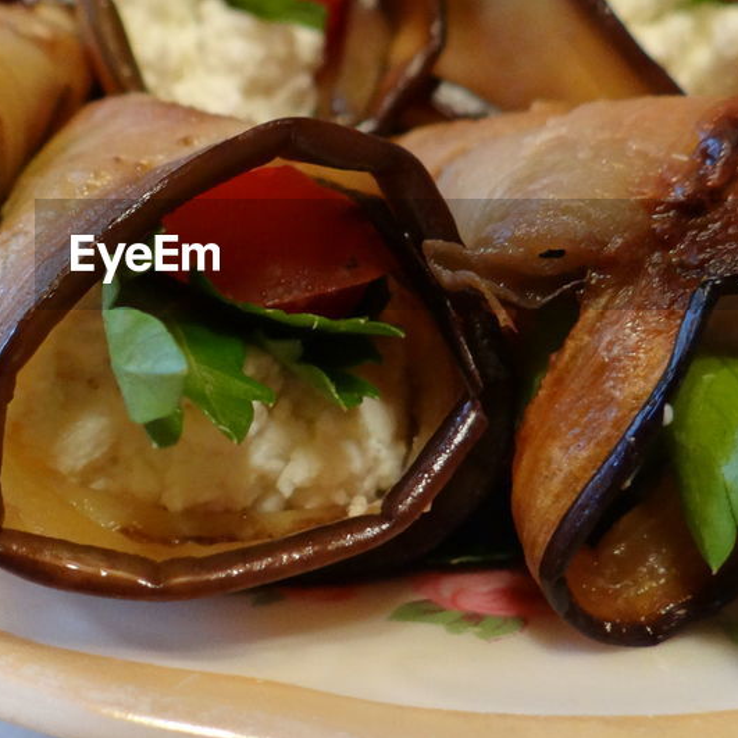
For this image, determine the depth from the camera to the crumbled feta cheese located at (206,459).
Maybe 5.0 inches.
